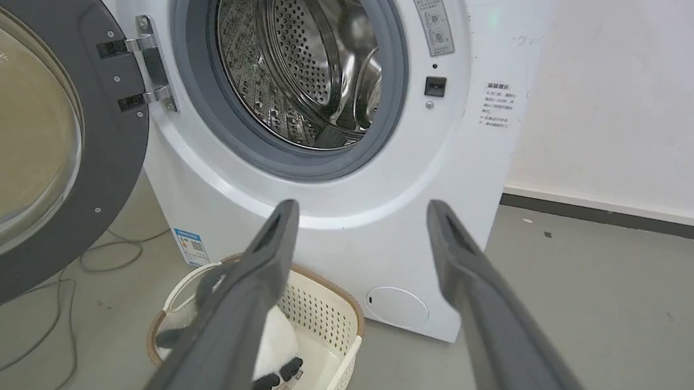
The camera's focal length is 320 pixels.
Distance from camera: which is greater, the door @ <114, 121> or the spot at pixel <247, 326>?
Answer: the door @ <114, 121>
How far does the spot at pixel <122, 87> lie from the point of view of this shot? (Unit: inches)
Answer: 17.8 inches
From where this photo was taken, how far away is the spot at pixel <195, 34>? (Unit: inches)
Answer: 18.1 inches
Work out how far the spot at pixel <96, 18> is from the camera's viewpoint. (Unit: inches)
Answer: 15.8 inches
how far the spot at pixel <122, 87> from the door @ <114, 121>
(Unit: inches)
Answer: 2.0 inches
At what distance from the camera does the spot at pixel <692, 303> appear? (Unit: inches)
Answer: 25.7 inches
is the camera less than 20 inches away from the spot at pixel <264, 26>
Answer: nope
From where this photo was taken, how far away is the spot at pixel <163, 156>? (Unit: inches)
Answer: 22.8 inches
